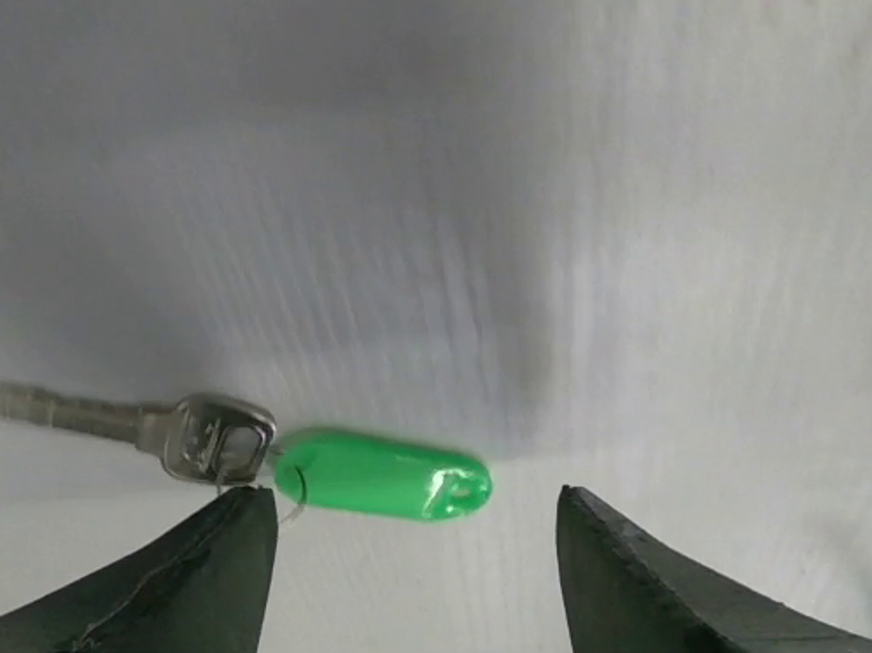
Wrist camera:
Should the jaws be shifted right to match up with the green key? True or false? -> False.
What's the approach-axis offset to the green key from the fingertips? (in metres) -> Around 0.005 meters.
